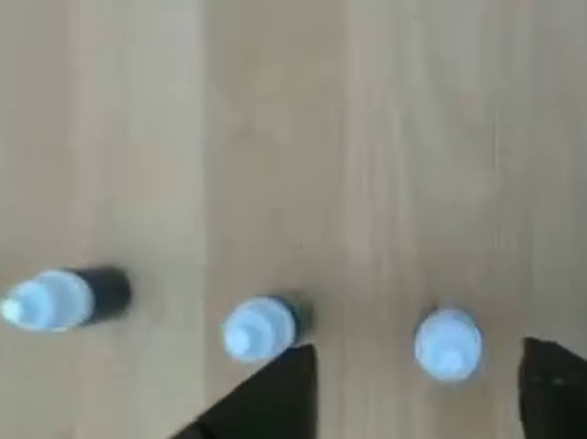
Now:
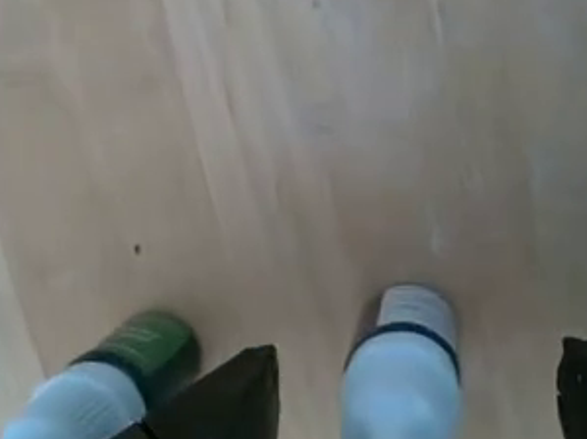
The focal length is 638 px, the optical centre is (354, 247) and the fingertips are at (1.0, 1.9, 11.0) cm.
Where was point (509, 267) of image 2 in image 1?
[512, 298]
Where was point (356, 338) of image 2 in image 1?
[416, 325]
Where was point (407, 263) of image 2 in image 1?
[453, 287]
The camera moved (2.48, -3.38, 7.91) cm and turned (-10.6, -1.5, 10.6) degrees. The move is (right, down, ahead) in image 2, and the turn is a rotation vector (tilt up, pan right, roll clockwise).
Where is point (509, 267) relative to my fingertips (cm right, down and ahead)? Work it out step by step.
In image 1: (512, 298)
Lens distortion: small
Without the rotation = (512, 298) rotated by (10.6, 1.5, -10.6) degrees = (527, 148)
Shift in y = 148 − 267 = -119 px
Pixels from centre = 148 − 247 = -99 px
Depth = (focal length × move down − pixels from centre × move ahead) / shift = (638 × (-3.38) − (-99) × 7.91) / (-119) = (-2156.44 − (-783.09)) / (-119) = -1373.35 / (-119) = 11.5 cm
Right of the camera = (x − centre x) × depth / focal length = (509 − 354) × 11.5 / 638 = 2.8 cm
Down from the camera = (y − centre y) × depth / focal length = (267 − 247) × 11.5 / 638 = 0.4 cm
From the fingertips = (right, down, depth) − fingertips = (2.8, 0.4, 11.5) − (1.0, 1.9, 11.0) = (1.8, -1.5, 0.5) cm
If I closed now, would that point be between the fingertips? maybe
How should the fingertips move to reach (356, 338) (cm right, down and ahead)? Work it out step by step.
In image 1: (416, 325)
Lens distortion: small
Without the rotation = (416, 325) rotated by (10.6, 1.5, -10.6) degrees = (435, 193)
Shift in y = 193 − 338 = -145 px
Pixels from centre = 193 − 247 = -54 px
Depth = (focal length × move down − pixels from centre × move ahead) / shift = (638 × (-3.38) − (-54) × 7.91) / (-145) = (-2156.44 − (-427.14)) / (-145) = -1729.3 / (-145) = 11.9 cm
Right of the camera = (x − centre x) × depth / focal length = (356 − 354) × 11.9 / 638 = 0.0 cm
Down from the camera = (y − centre y) × depth / focal length = (338 − 247) × 11.9 / 638 = 1.7 cm
From the fingertips = (right, down, depth) − fingertips = (0.0, 1.7, 11.9) − (1.0, 1.9, 11.0) = (-1.0, -0.2, 0.9) cm
If I closed now, would that point be between the fingertips? maybe
